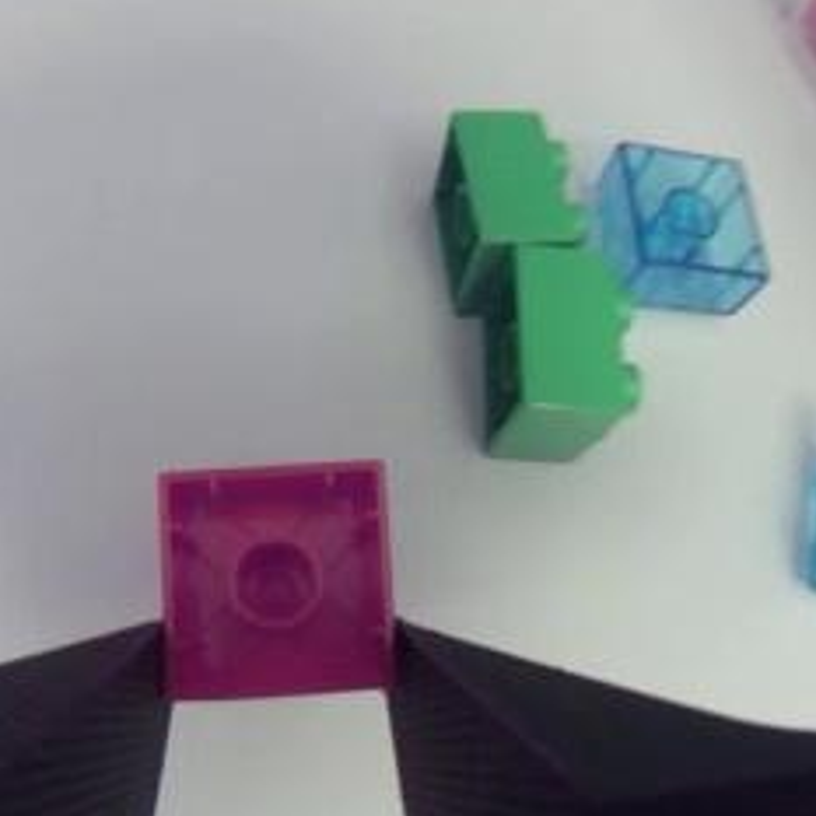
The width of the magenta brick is thirty millimetres.
